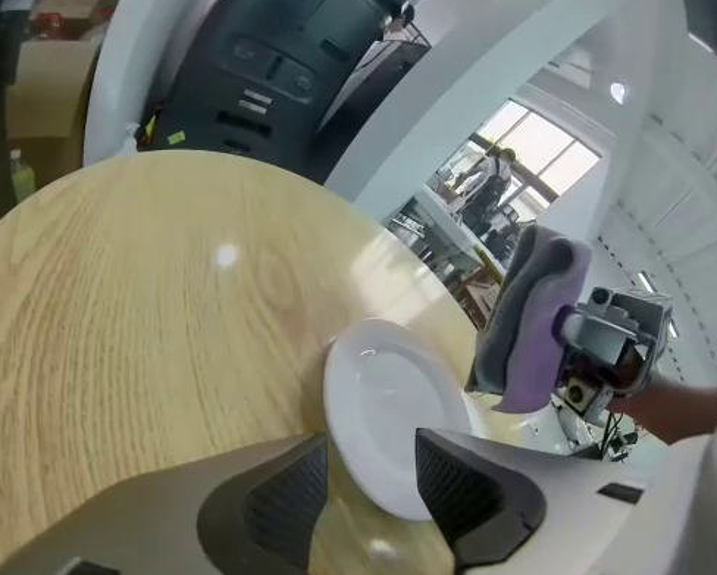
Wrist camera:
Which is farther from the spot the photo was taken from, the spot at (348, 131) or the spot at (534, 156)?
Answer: It would be the spot at (534, 156).
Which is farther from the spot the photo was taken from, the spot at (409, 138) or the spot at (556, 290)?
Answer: It would be the spot at (409, 138).
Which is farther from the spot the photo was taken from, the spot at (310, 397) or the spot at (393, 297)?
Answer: It would be the spot at (393, 297).
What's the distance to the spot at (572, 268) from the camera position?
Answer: That's 9.2cm.
